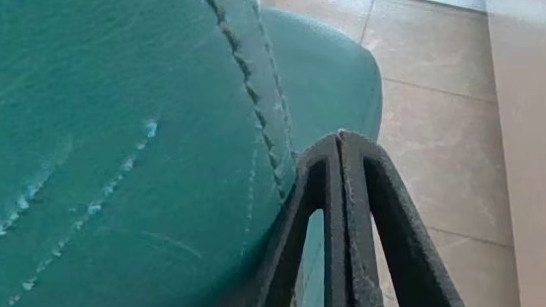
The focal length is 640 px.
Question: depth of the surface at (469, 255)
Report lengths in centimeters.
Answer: Approx. 111.4 cm.

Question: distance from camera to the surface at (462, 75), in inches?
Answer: Approx. 64.6 in.

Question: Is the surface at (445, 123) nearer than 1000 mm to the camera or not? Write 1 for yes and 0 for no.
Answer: 0

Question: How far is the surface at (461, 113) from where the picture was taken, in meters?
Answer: Approx. 1.451 m.

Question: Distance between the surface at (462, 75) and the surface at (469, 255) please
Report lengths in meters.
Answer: Approx. 0.666 m.

